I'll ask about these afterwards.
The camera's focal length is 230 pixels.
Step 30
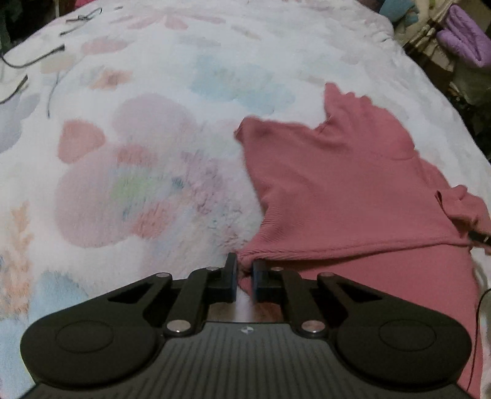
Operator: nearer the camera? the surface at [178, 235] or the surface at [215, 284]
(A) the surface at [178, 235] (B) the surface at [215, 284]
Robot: B
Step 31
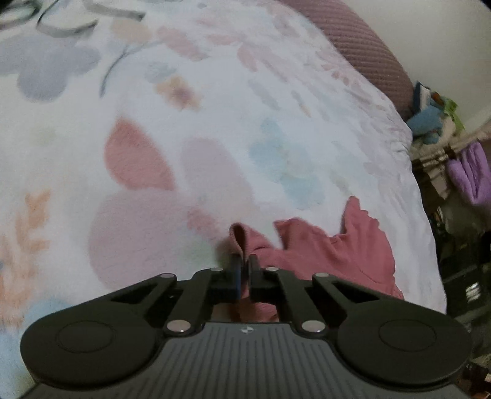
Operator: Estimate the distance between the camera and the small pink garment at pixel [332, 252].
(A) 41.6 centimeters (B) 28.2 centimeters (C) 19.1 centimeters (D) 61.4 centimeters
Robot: B
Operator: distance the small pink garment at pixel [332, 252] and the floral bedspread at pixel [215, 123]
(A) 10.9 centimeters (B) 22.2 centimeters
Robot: B
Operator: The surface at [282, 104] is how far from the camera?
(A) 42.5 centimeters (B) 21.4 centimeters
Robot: A
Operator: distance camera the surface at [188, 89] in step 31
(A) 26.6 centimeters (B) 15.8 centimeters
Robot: A
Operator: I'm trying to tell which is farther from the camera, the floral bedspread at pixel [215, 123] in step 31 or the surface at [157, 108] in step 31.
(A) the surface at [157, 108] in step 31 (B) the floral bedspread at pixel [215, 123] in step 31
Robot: B
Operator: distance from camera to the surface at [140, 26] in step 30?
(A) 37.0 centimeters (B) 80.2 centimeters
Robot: A
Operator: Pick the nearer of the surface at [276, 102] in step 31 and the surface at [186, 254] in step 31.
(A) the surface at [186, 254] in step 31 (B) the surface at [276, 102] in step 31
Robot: A
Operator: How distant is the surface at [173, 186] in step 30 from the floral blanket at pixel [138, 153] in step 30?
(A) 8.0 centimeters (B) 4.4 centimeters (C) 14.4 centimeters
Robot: B
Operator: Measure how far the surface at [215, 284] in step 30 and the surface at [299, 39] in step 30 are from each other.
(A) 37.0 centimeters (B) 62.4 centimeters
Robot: B
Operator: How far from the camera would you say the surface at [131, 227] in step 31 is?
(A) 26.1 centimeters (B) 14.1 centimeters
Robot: B
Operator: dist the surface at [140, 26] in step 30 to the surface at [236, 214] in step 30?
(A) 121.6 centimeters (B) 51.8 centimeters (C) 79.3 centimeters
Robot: B
